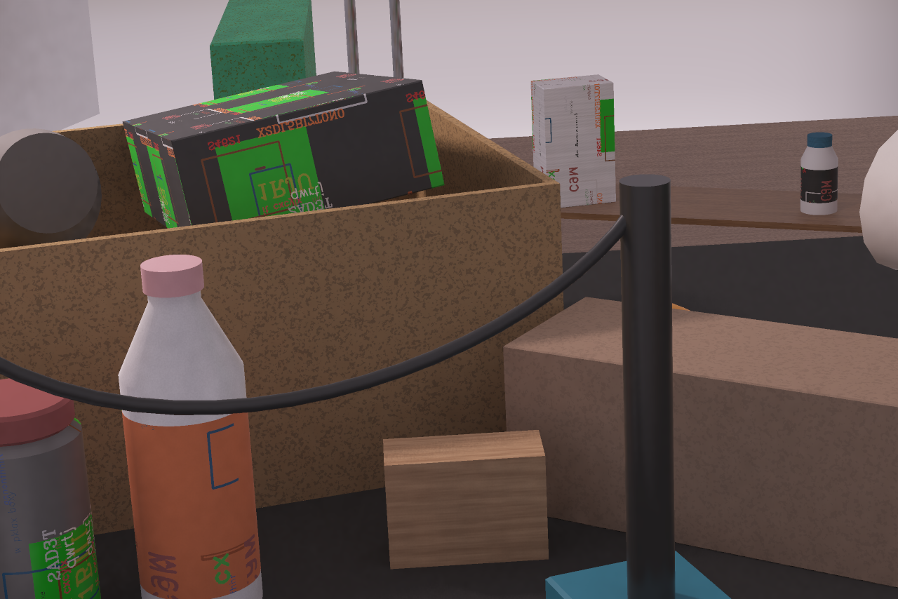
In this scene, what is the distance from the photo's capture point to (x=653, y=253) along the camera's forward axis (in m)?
0.86

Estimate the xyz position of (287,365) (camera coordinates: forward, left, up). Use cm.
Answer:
(107.3, 9.1, -3.7)

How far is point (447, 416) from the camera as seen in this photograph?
3.645 feet

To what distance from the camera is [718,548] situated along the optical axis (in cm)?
100.6

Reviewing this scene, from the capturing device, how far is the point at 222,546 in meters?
0.94

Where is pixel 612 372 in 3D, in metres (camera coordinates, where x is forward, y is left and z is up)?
(1.010, -0.087, -0.039)

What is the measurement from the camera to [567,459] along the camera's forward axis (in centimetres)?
104.1

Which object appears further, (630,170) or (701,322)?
(630,170)

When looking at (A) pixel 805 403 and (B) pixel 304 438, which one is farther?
(B) pixel 304 438

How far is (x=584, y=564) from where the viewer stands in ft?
3.28

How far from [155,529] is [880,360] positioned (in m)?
0.38

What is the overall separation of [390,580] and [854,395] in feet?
0.84

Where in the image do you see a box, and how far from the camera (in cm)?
(285,150), 109.2 cm

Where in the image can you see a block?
[466, 499]

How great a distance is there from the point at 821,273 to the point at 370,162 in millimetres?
500

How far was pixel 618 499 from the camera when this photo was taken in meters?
1.03

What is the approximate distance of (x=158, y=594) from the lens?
95.3 cm

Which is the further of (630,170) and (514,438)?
(630,170)

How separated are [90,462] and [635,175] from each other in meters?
0.37
